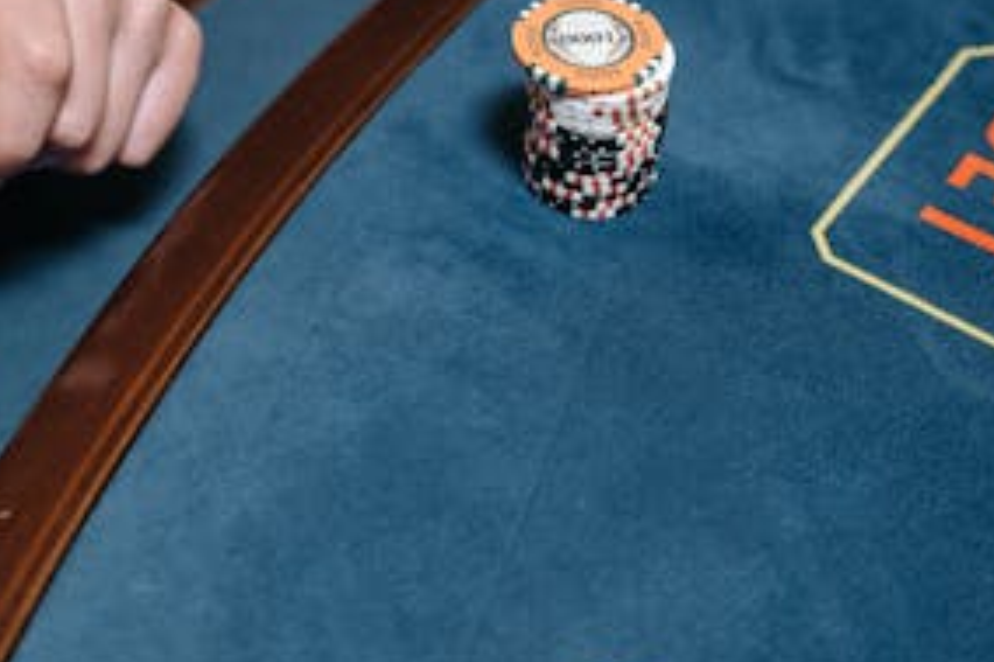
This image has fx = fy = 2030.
line length the stack of poker chips seen at <593, 99> to the orange poker chip seen at <589, 43>: 22 mm
